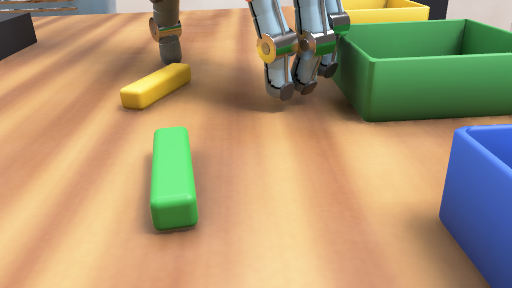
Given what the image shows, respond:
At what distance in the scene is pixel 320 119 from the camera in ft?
0.724

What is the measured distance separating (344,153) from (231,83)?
0.122 meters

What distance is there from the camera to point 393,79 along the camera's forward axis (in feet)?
0.667

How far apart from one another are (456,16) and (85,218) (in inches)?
119.74

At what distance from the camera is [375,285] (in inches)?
4.46

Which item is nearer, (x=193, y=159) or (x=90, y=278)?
(x=90, y=278)

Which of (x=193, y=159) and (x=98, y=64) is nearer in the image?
(x=193, y=159)

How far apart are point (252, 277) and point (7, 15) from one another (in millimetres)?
411

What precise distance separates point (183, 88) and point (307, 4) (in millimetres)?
104

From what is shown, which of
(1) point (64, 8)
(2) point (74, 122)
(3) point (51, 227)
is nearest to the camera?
(3) point (51, 227)

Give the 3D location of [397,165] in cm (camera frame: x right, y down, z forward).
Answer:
(5.8, 0.9, 17.3)

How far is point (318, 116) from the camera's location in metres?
0.225

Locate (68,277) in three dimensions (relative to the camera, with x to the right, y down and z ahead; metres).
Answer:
(-0.054, 0.038, 0.120)

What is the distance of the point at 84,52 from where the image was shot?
385 millimetres

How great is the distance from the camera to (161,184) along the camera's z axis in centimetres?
14.0

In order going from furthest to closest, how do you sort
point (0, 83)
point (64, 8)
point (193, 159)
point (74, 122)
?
point (64, 8)
point (0, 83)
point (74, 122)
point (193, 159)

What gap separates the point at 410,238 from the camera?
0.428 ft

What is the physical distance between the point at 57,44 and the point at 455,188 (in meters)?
0.411

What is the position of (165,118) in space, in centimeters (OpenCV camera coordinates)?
(-5.0, -1.4, 22.9)

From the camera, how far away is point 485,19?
9.005ft

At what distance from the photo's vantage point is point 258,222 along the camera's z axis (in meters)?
0.141

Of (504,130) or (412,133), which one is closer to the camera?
(504,130)

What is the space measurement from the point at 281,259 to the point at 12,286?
7.6 cm
